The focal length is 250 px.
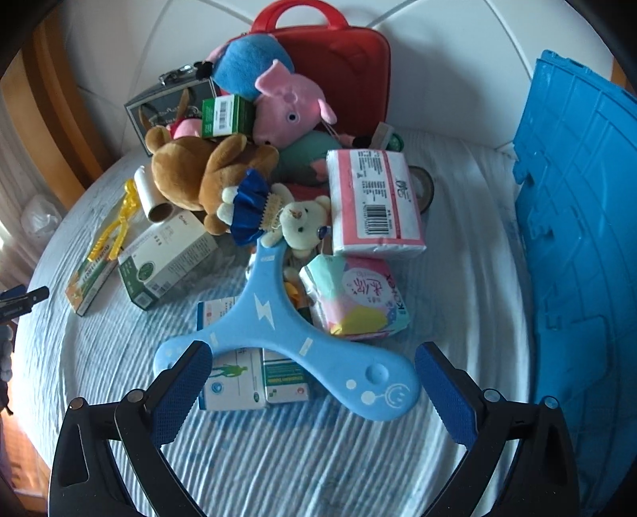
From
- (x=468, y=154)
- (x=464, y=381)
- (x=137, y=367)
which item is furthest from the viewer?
(x=468, y=154)

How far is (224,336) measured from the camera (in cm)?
21.9

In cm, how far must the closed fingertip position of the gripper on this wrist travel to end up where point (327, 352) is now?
6.1

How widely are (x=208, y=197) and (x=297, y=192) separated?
0.109 metres

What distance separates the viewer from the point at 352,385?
0.540 feet

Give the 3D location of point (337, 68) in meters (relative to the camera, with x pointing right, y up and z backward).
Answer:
(0.035, 0.301, -0.272)

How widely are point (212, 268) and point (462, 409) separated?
0.995ft

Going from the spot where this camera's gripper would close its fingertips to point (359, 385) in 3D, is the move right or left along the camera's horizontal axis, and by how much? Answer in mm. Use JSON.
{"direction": "right", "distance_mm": 32}

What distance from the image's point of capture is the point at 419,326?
0.794 feet

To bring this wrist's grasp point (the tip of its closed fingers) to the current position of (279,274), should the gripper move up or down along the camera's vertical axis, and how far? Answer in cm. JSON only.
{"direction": "up", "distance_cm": 3.3}

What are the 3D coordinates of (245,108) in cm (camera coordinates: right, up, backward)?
(-8.3, 19.9, -24.6)

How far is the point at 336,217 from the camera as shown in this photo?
0.227 meters

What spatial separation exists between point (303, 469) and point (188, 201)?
0.331 metres

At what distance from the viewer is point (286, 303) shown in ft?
0.708

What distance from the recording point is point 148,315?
27.0 cm

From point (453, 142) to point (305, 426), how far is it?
0.597 m

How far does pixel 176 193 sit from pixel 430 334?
1.107 ft

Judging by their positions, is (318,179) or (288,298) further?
(318,179)

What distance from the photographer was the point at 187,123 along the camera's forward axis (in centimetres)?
32.0

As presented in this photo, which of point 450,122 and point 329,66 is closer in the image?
point 329,66

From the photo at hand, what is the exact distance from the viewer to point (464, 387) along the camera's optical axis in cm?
6.8

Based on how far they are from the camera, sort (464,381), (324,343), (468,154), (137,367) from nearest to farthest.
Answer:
(464,381), (324,343), (137,367), (468,154)

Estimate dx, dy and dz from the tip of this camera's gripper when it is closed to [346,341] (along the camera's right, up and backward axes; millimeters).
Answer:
(25, -18, -57)

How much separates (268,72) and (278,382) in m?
0.330

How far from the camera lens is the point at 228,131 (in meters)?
0.248

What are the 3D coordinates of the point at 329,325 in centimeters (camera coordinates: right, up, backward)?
(1.3, -4.5, -19.8)

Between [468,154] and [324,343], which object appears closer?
[324,343]
